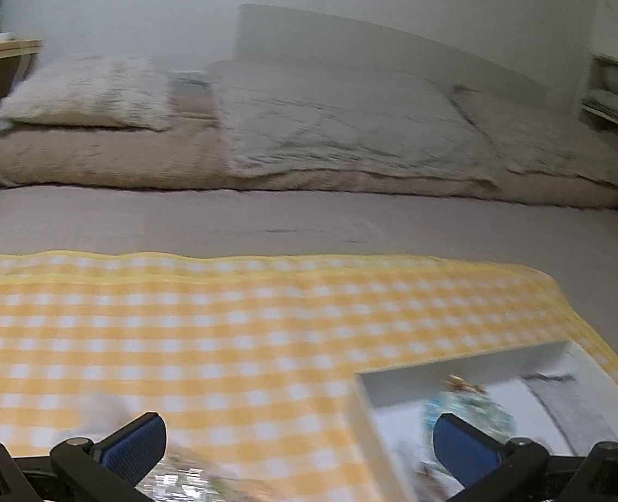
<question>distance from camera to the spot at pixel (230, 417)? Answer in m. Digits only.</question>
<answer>0.329</answer>
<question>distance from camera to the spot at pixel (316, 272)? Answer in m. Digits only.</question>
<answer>0.559</answer>
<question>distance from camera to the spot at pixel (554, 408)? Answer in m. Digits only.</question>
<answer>0.363</answer>
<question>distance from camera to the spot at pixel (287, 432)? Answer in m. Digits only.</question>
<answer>0.323</answer>
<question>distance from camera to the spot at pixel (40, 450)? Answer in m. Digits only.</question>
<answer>0.242</answer>
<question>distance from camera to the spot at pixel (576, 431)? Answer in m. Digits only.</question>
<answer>0.327</answer>
